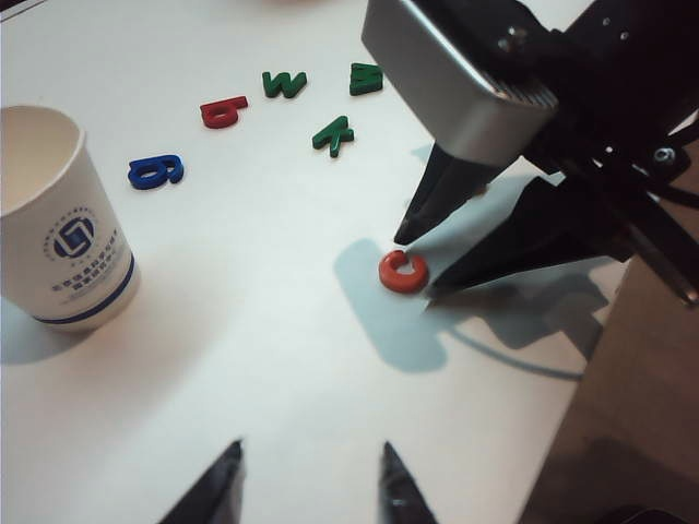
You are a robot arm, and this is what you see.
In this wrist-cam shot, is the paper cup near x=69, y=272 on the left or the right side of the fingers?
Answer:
Left.
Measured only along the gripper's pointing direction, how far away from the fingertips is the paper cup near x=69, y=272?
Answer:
About 4.4 inches.
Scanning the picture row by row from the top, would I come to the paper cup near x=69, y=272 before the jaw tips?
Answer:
Yes.
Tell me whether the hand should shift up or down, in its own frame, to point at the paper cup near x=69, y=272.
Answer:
Down.
